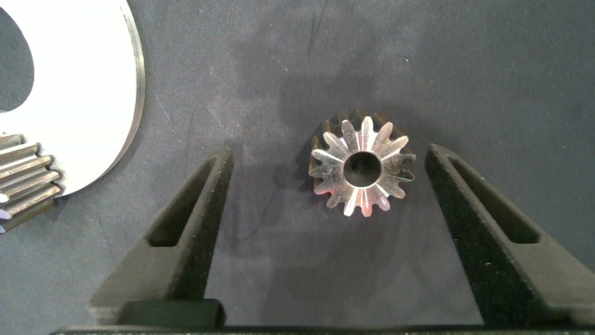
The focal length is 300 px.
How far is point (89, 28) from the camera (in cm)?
12.3
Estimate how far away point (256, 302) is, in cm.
17.6
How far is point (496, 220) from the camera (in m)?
0.089
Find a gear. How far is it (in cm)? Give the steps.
Location: (358, 170)
Edges: (310, 161), (403, 165)
Size in the image = √((403 - 310)² + (165 - 161)²) = 93 px
Physical size ≈ 3.6 cm
Distance from the camera = focal length · physical size / size in the image = 300 · 3.6 / 93 = 11.6 cm
